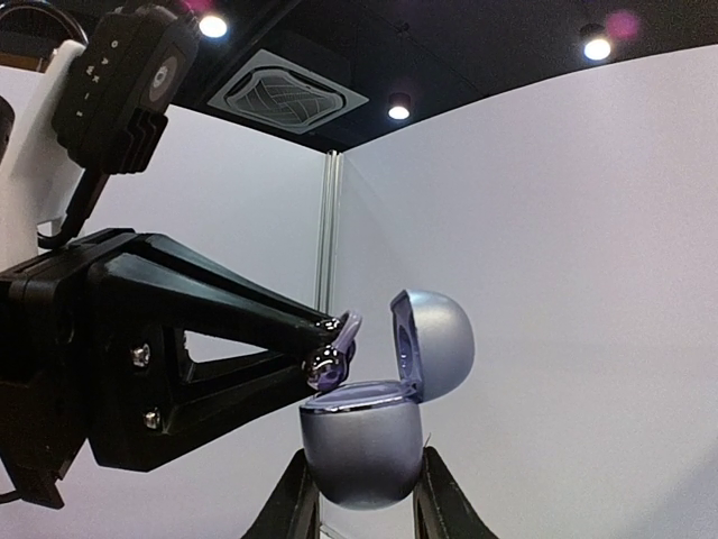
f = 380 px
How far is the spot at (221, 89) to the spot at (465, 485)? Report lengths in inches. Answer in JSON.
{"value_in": 108.6}
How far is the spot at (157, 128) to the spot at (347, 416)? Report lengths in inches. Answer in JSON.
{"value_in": 4.0}
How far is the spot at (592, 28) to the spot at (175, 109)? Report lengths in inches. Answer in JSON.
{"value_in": 83.1}
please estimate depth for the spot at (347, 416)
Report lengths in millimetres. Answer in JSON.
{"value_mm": 69}
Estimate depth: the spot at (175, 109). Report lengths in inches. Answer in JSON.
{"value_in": 26.3}
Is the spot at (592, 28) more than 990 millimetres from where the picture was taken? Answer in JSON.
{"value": true}
